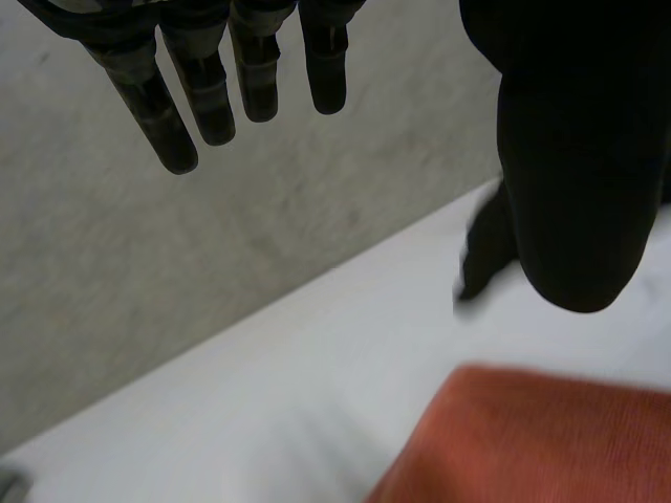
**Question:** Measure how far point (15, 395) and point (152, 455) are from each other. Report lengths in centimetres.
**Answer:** 33.2 centimetres

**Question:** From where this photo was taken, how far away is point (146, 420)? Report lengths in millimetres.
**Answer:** 522 millimetres

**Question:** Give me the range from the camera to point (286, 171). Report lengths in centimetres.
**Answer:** 74.1 centimetres

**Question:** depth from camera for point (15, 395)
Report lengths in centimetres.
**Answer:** 61.2 centimetres

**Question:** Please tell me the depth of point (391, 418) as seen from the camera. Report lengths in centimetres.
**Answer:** 34.5 centimetres

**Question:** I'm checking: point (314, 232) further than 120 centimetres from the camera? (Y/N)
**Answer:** N

